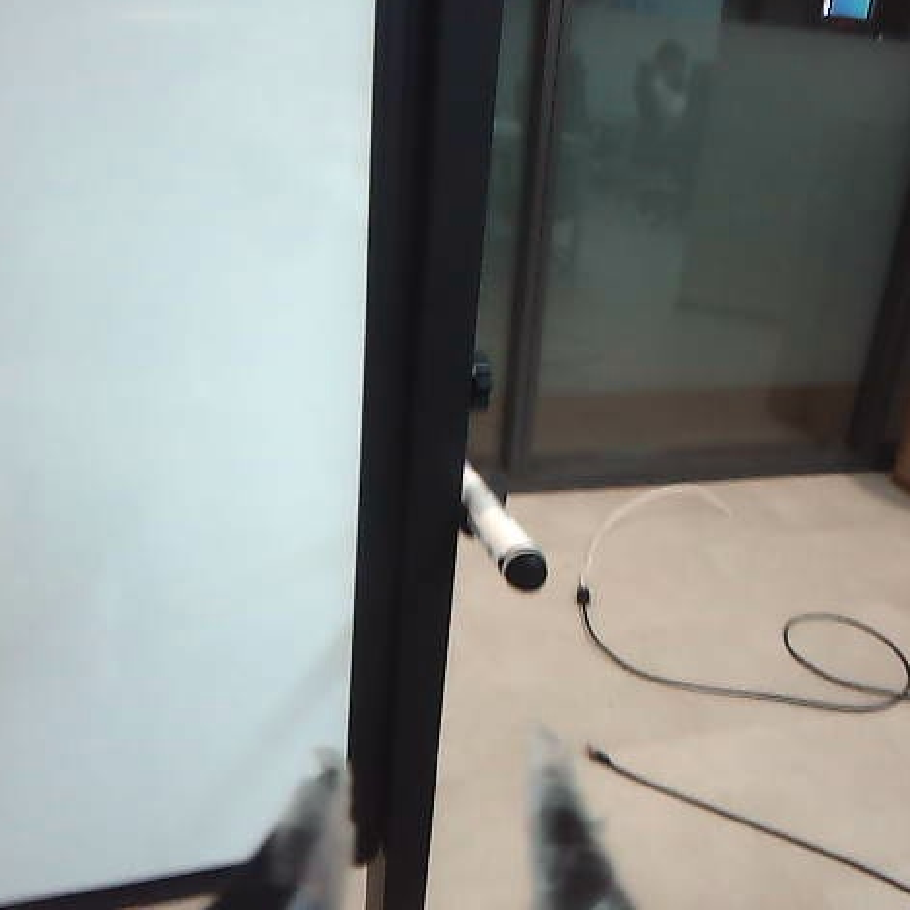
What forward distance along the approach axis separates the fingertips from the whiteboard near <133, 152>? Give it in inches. 8.0in
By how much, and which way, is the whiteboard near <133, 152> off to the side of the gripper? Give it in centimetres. 11.0cm left
